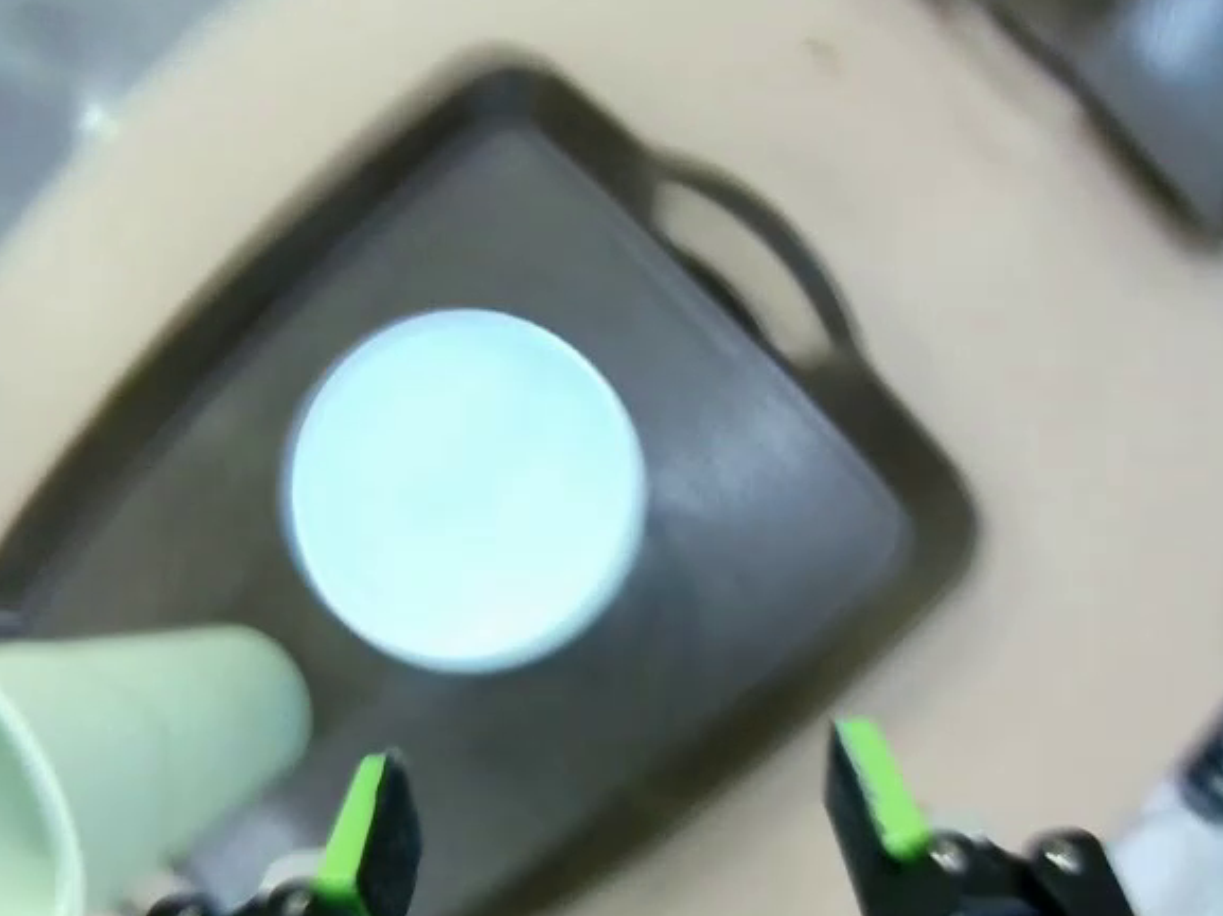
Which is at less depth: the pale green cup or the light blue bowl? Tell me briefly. Closer: the pale green cup
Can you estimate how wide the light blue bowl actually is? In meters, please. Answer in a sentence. I'd say 0.118 m.
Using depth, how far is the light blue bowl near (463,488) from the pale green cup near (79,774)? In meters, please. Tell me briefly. Best guess: 0.145 m.
